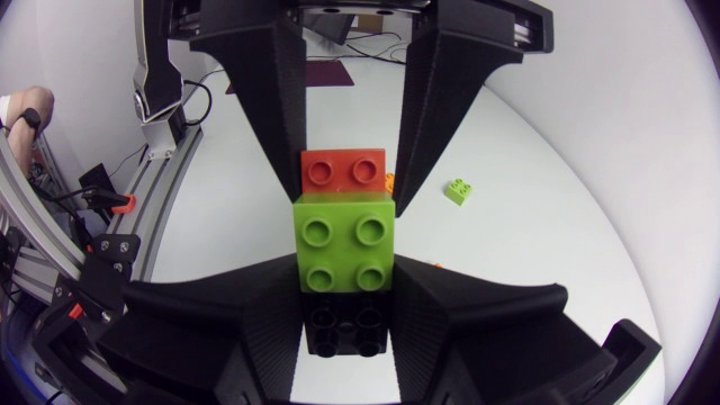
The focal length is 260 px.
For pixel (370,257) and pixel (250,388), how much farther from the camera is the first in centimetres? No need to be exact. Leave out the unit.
5
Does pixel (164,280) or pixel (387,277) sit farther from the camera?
pixel (164,280)
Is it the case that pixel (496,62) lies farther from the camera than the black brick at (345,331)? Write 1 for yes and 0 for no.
0
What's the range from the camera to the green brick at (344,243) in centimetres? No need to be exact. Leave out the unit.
9
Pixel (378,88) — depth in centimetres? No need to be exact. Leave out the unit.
66
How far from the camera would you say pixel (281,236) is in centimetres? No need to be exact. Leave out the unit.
30
